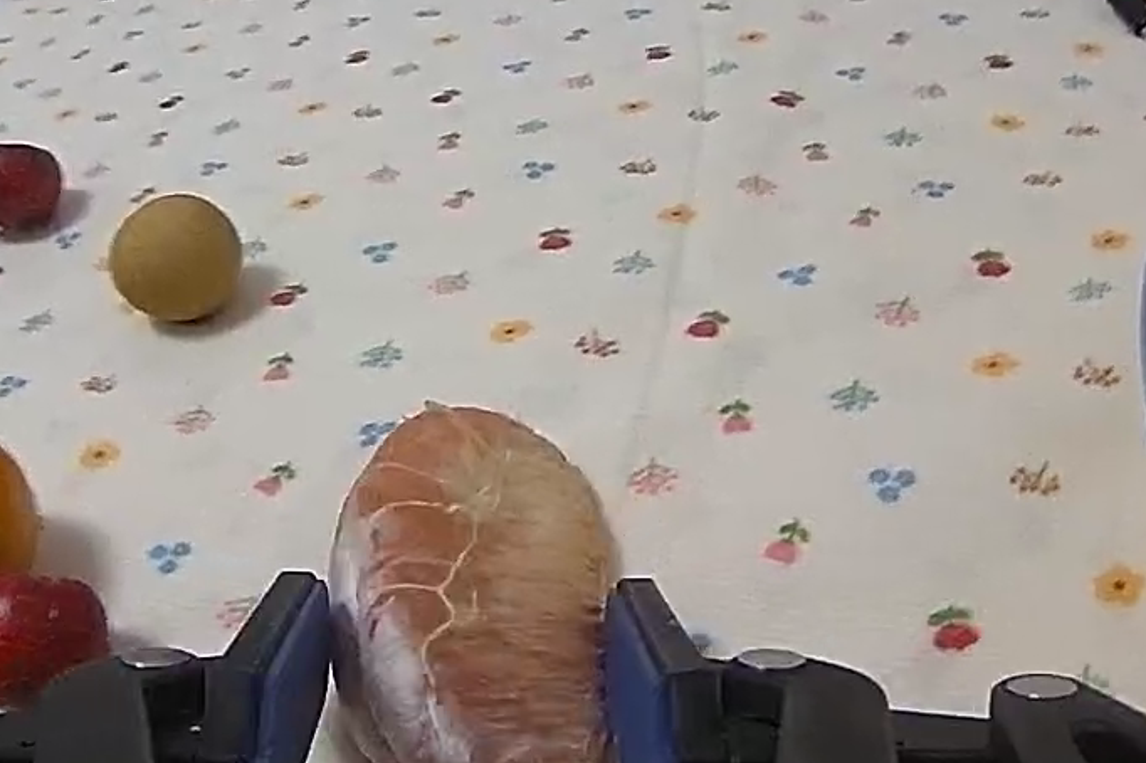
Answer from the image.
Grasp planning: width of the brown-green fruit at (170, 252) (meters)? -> 0.027 m
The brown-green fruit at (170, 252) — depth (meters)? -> 0.247 m
